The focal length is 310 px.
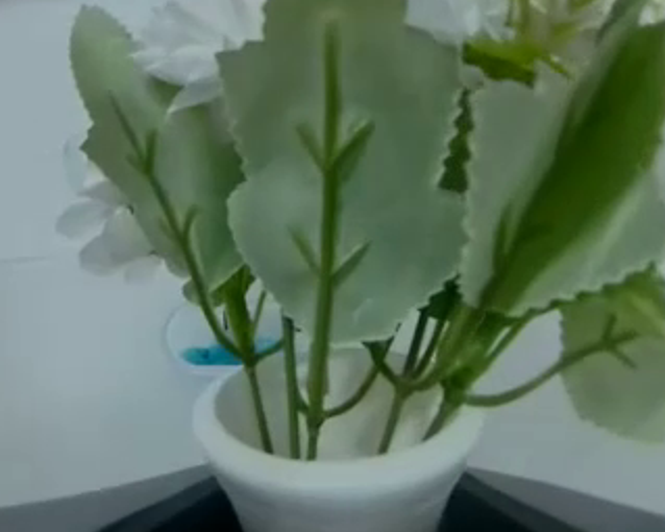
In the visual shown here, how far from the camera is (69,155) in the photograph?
1.619 feet

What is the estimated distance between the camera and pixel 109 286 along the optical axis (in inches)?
21.12

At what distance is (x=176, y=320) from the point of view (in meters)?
0.552

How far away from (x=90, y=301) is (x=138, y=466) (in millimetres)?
381

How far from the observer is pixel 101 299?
52.9 centimetres

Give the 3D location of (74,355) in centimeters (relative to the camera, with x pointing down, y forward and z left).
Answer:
(15.9, 50.4, 51.2)

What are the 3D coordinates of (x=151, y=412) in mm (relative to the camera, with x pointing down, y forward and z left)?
(205, 390, 267)

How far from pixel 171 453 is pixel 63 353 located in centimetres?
39.5

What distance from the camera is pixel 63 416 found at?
348 mm

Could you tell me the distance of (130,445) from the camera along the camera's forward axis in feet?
1.024

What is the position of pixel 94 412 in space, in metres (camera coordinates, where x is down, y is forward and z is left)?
(0.204, 0.372, 0.357)

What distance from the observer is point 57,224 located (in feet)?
1.607

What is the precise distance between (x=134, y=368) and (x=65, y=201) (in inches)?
13.42

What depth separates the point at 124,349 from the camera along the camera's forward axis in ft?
1.777

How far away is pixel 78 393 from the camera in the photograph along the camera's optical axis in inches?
16.42
